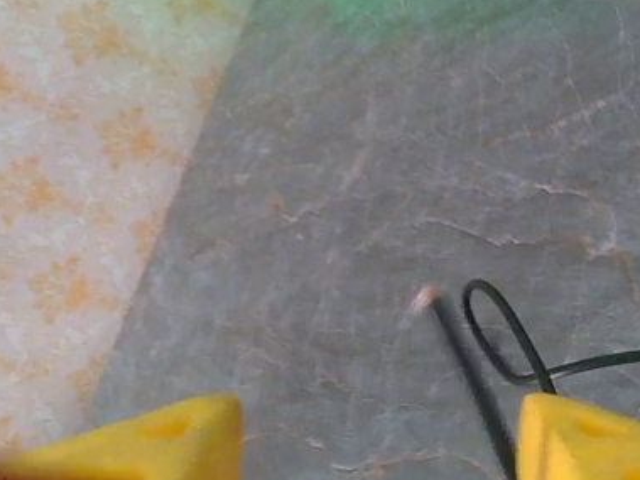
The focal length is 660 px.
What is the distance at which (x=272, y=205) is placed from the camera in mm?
397

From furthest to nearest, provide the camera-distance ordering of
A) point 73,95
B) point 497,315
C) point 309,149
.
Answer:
1. point 73,95
2. point 309,149
3. point 497,315

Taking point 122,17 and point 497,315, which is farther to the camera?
point 122,17

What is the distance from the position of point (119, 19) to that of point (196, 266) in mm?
250

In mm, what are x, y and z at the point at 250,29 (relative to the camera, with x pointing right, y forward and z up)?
(-55, 522, 168)

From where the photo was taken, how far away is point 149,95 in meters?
0.593

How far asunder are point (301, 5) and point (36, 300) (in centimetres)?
33.5

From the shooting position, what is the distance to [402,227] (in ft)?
0.954

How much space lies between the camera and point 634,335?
0.188m

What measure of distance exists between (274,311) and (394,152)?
0.109 m

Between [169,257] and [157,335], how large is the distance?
0.059 meters

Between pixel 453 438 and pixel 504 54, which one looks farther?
pixel 504 54

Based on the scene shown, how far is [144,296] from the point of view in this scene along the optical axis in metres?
0.520

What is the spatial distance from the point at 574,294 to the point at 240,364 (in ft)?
0.685

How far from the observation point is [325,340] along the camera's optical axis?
313 millimetres

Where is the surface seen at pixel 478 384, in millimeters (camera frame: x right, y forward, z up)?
(55, 230, -50)

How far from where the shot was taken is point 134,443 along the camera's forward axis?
7.9cm

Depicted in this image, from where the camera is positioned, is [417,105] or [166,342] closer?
[417,105]

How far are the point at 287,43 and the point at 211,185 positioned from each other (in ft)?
0.378

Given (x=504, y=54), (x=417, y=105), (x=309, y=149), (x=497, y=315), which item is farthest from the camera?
(x=309, y=149)

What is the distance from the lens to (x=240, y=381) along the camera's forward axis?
1.195 ft

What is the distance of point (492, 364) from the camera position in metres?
0.229

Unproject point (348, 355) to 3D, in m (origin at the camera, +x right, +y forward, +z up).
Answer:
(0.013, 0.295, -0.050)
